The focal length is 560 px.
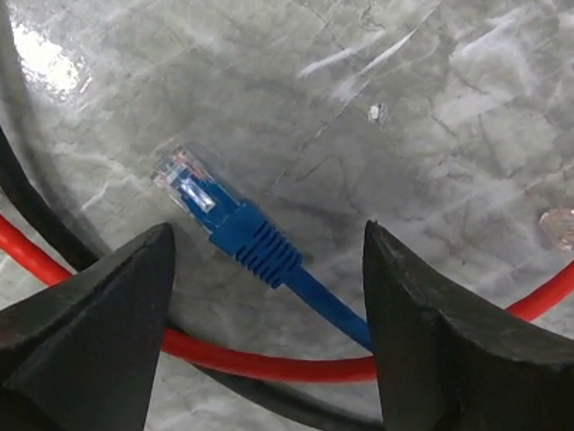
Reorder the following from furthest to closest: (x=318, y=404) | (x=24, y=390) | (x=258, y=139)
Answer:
1. (x=318, y=404)
2. (x=258, y=139)
3. (x=24, y=390)

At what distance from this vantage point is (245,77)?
13.8 cm

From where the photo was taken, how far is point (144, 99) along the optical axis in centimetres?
13.8

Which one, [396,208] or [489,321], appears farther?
[396,208]

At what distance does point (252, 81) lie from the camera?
0.139 meters

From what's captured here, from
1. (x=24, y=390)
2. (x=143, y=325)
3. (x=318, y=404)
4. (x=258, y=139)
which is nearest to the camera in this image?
(x=24, y=390)

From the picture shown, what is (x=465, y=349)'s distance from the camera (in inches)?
2.72

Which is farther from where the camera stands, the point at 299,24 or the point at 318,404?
the point at 318,404

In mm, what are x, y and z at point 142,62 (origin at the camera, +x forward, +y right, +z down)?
(134, -36, -38)

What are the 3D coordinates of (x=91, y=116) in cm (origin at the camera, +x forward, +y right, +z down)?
(13.8, -4.9, -2.5)

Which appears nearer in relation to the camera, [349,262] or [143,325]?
[143,325]

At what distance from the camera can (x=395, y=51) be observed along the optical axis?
140 mm

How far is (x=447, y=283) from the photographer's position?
0.338ft

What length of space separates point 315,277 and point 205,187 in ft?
0.147

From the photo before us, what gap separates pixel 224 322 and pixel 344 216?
0.047 meters

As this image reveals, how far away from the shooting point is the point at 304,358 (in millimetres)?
173

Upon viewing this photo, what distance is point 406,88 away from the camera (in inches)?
5.67

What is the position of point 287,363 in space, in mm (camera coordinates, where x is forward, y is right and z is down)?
(152, 0, 39)

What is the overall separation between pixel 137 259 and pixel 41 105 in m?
0.050

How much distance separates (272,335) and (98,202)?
6.4 centimetres

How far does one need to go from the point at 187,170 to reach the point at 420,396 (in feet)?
0.269

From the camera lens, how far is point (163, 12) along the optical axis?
0.130 metres

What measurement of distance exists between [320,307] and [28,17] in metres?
0.104
